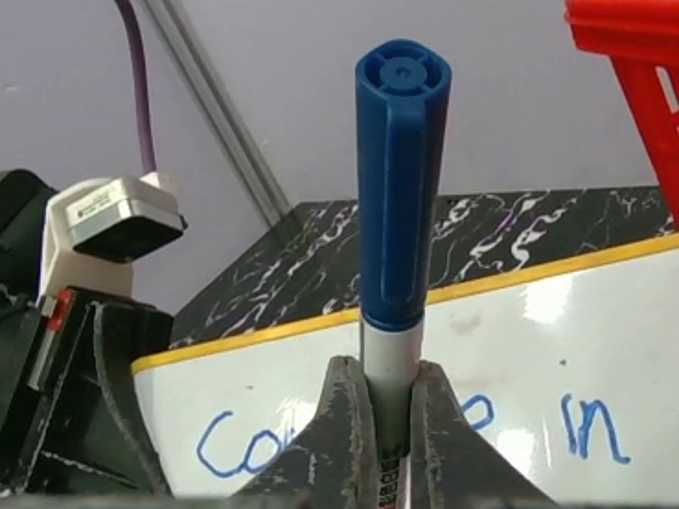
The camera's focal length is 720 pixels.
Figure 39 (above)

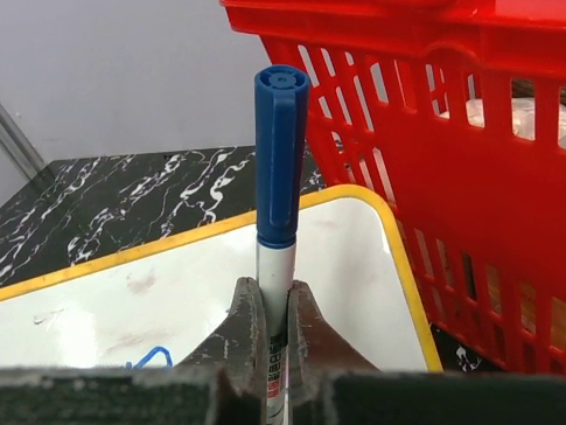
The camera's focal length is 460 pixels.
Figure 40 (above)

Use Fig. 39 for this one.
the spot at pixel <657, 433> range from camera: 0.245 m.
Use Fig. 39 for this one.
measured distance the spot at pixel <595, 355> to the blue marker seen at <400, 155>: 0.202 m.
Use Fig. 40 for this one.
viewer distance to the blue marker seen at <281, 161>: 0.105 m.
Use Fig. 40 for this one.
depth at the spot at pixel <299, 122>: 0.101 m.
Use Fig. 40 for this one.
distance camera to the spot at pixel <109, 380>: 0.035 m.
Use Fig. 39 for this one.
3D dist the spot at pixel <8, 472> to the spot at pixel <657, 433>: 0.287 m.
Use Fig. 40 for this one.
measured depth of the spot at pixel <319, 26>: 0.188 m.
